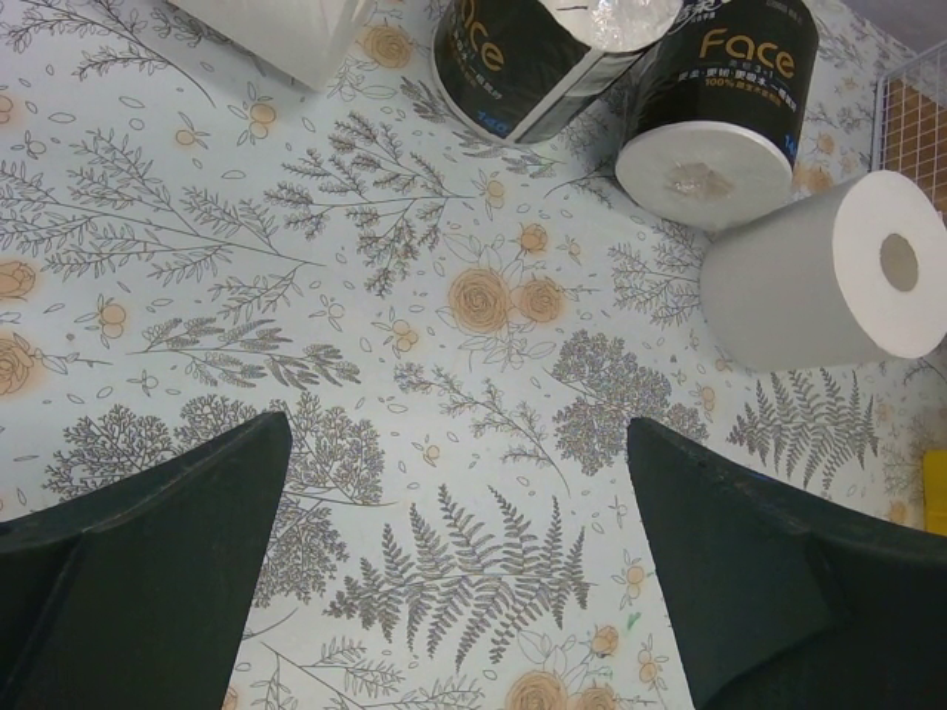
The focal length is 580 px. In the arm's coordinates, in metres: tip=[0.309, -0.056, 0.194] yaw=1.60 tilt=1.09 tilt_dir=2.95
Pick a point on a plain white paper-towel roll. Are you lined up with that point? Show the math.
Plain white paper-towel roll: pixel (833, 280)
Going straight down, the gripper lands at: (332, 443)
Offset right in the picture ≈ 0.249 m
Offset up in the picture ≈ 0.090 m
Picture right, in the arm's axes = (cos(yaw), sin(yaw)) = (cos(1.60), sin(1.60)) = (-0.029, 1.000)
Picture up, in the arm's axes = (-sin(yaw), cos(yaw)) = (-1.000, -0.029)
Move = offset right × picture right + offset up × picture up = 0.249 × (-0.029, 1.000) + 0.090 × (-1.000, -0.029) = (-0.097, 0.246) m
Goal = tip + move = (0.309, -0.056) + (-0.097, 0.246) = (0.212, 0.190) m
Distance to move = √((-0.097)² + 0.246²) = 0.264 m
Lined up (within 0.02 m)? 0.264 ≥ 0.02, so no
